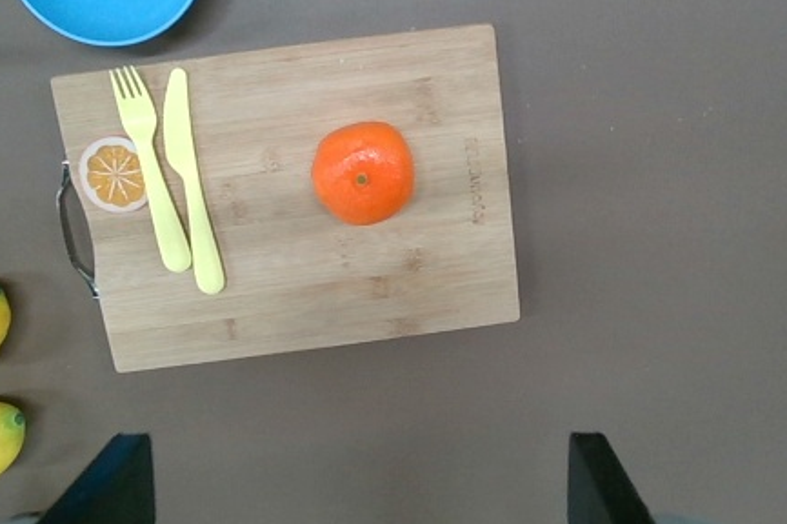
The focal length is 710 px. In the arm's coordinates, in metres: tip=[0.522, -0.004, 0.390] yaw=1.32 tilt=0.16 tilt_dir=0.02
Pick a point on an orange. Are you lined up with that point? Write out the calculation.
Orange: pixel (362, 164)
Spot straight below the gripper: (372, 161)
Gap right in the image ≈ -0.007 m
Gap up in the image ≈ -0.003 m
Image right, in the arm's axes = (cos(yaw), sin(yaw)) = (cos(1.32), sin(1.32)) = (0.248, 0.969)
Image up, in the arm's axes = (-sin(yaw), cos(yaw)) = (-0.969, 0.248)
Move = gap right × image right + gap up × image up = -0.007 × (0.248, 0.969) + (-0.003) × (-0.969, 0.248) = (0.001, -0.008) m
New position = tip + move = (0.522, -0.004) + (0.001, -0.008) = (0.523, -0.012) m
Distance to move = √(0.001² + (-0.008)²) = 0.008 m
Lined up (within 0.02 m)? 0.008 < 0.02, so yes
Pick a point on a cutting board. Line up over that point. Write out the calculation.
Cutting board: pixel (315, 282)
Spot straight below the gripper: (372, 161)
Gap right in the image ≈ -0.048 m
Gap up in the image ≈ -0.107 m
Image right, in the arm's axes = (cos(yaw), sin(yaw)) = (cos(1.32), sin(1.32)) = (0.248, 0.969)
Image up, in the arm's axes = (-sin(yaw), cos(yaw)) = (-0.969, 0.248)
Move = gap right × image right + gap up × image up = -0.048 × (0.248, 0.969) + (-0.107) × (-0.969, 0.248) = (0.092, -0.073) m
New position = tip + move = (0.522, -0.004) + (0.092, -0.073) = (0.614, -0.077) m
Distance to move = √(0.092² + (-0.073)²) = 0.117 m
Already lined up (within 0.02 m)? 0.117 ≥ 0.02, so no
